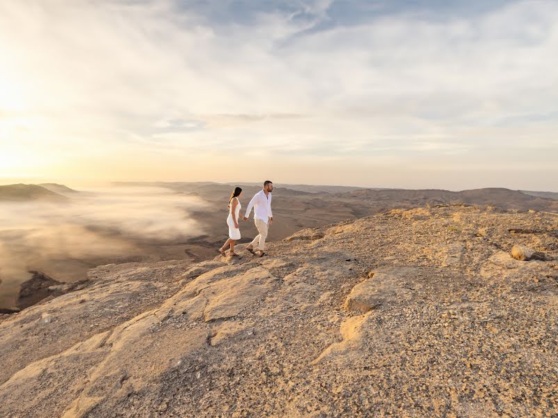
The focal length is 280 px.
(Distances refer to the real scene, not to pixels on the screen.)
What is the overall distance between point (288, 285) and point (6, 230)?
22014mm

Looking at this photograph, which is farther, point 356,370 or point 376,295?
point 376,295

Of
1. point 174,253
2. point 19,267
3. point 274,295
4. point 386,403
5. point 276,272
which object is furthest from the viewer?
point 174,253

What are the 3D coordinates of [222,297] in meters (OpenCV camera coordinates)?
(-1.08, 1.68, 5.22)

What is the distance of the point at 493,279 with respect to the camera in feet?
16.0

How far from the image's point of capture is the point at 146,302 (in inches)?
237

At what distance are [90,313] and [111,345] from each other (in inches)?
72.0

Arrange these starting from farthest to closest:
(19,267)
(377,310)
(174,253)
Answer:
(174,253), (19,267), (377,310)

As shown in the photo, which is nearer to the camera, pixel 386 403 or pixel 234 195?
pixel 386 403

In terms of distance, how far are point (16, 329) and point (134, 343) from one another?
10.9 feet

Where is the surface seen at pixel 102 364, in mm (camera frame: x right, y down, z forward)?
(-2471, 2179, 3824)

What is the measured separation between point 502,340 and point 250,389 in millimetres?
3068

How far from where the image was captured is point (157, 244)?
16.9 m

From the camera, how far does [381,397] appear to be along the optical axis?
9.14 ft

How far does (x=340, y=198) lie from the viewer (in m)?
70.2

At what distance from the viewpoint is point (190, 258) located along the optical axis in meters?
14.6

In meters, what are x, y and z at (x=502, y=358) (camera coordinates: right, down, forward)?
(2.48, 1.67, 3.12)

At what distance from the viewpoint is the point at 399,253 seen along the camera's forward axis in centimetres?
660

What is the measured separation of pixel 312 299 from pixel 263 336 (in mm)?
1234

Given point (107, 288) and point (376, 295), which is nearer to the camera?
point (376, 295)

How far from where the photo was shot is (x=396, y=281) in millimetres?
5023

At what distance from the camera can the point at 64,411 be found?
127 inches

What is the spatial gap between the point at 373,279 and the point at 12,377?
597cm
